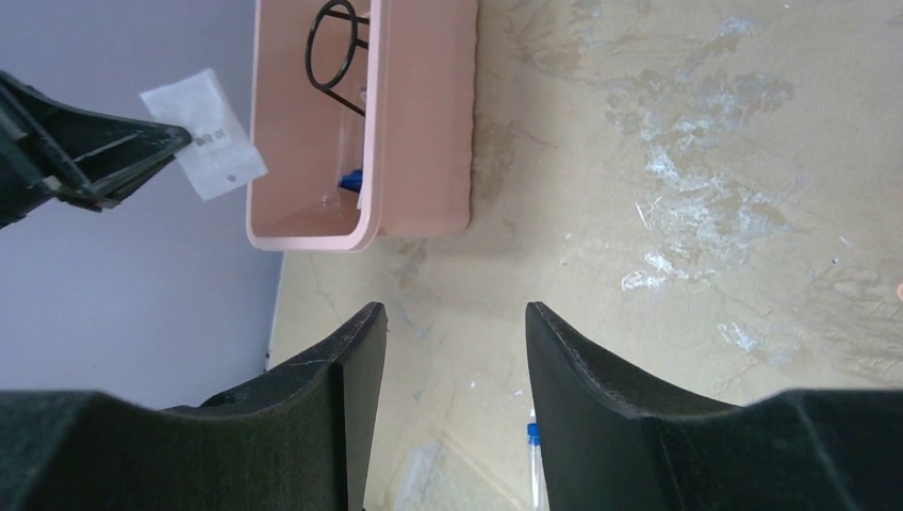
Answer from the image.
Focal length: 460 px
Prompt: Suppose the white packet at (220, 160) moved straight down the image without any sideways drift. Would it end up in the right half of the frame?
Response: No

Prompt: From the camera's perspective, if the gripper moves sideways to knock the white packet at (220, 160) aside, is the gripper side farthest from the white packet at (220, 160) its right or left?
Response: Right

